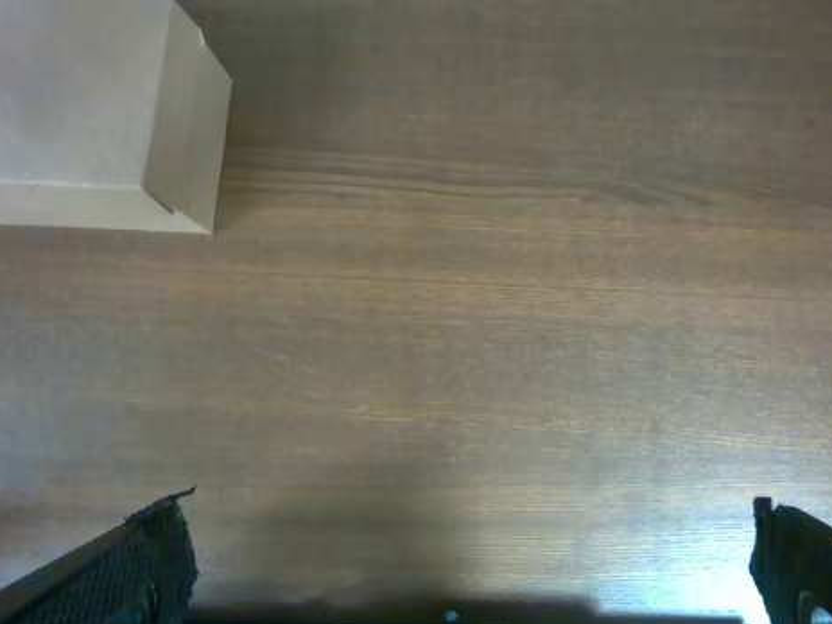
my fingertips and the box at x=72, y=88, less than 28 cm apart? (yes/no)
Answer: no
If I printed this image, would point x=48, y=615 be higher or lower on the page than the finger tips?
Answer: lower
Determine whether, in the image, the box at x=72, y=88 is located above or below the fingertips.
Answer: above
